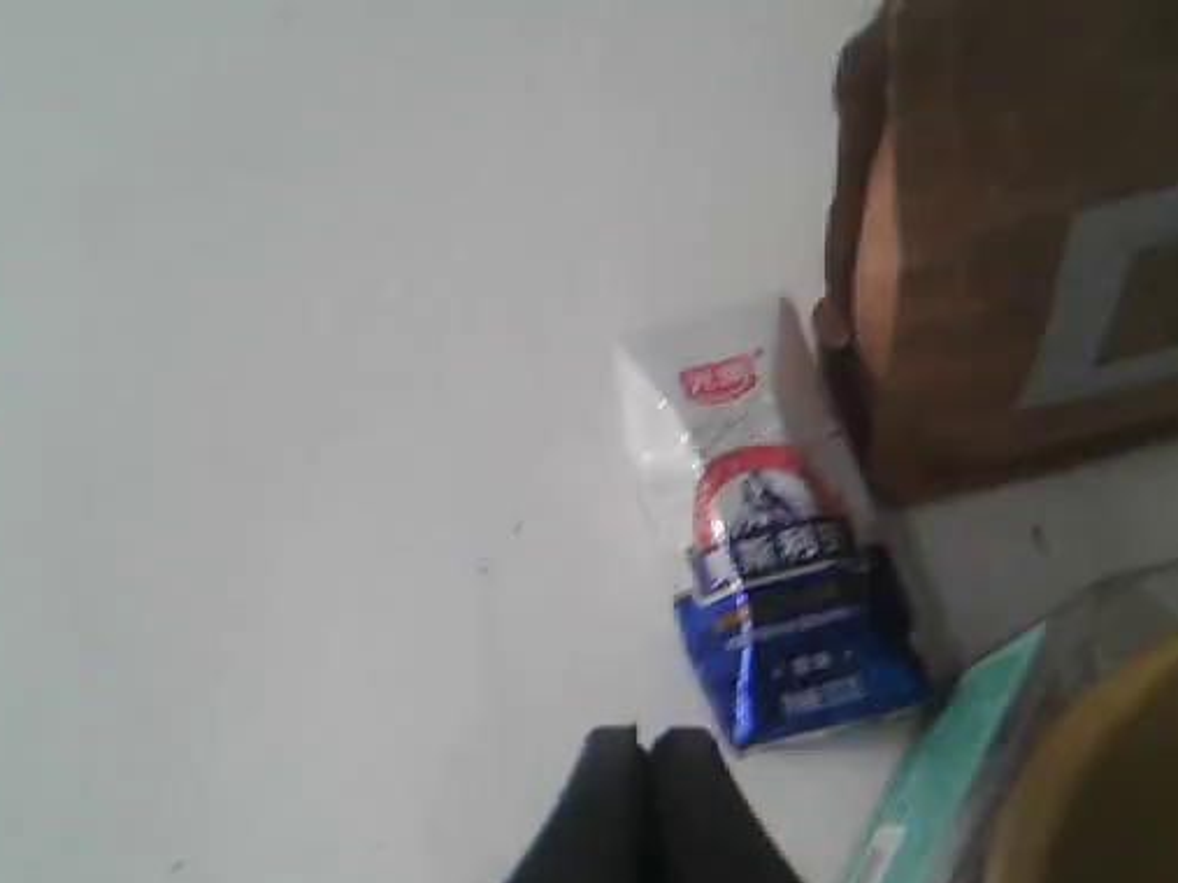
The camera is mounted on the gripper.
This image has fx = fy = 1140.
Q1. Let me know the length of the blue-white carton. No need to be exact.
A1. 4 inches

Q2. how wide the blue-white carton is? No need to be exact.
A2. 2 inches

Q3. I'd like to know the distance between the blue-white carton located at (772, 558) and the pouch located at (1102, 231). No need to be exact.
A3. 4 inches

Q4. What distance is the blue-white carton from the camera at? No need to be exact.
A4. 10 inches

